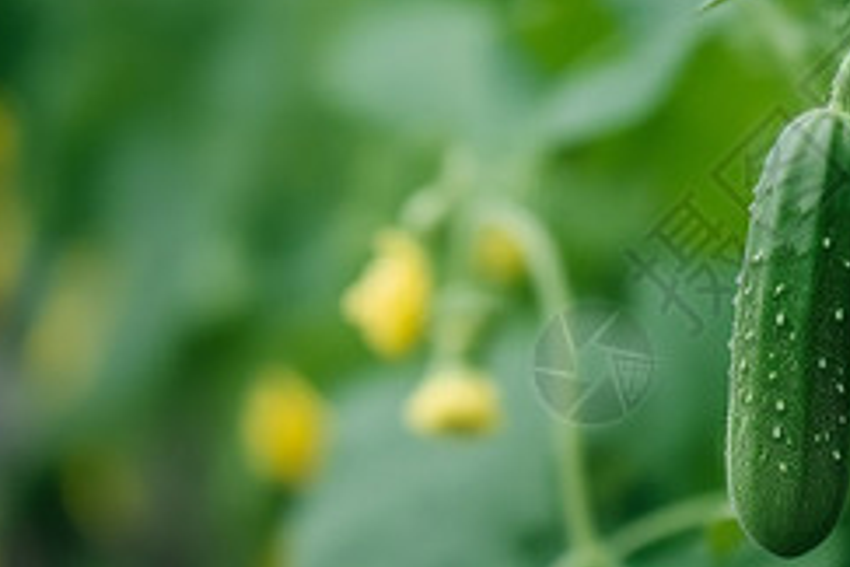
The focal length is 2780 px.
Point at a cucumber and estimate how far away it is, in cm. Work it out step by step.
Position in the image: (802, 330)
Endpoints: (778, 554), (827, 110)
Size in the image = sqrt((827 - 778)^2 + (554 - 110)^2) = 447 px
Physical size: about 11.3 cm
Depth = focal length * physical size / size in the image = 2780 * 11.3 / 447 = 70.3 cm
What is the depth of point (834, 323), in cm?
70.5
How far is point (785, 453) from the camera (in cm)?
69.8
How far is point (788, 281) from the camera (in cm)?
70.7
